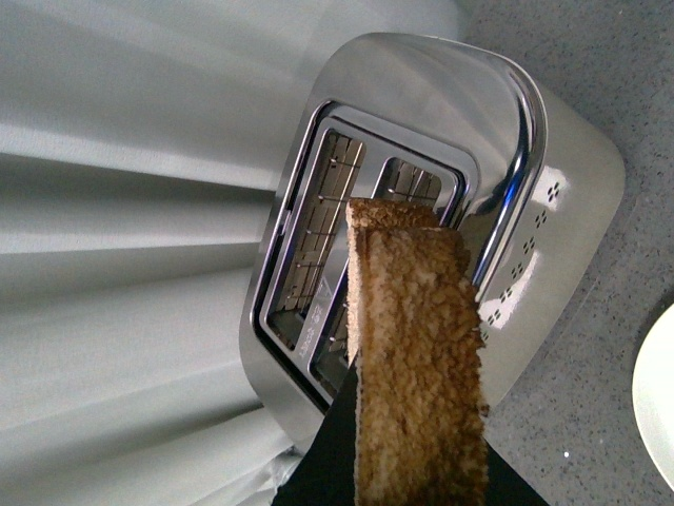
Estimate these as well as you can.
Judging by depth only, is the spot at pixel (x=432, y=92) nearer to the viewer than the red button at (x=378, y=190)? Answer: The camera can't see the red button from here.
